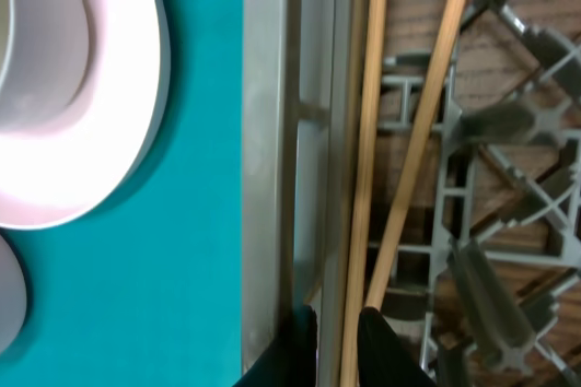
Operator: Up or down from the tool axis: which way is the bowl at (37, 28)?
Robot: up
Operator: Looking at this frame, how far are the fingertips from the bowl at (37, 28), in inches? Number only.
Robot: 6.8
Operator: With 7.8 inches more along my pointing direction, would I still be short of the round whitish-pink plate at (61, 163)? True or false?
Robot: False.
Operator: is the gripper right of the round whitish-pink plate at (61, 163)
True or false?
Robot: True.
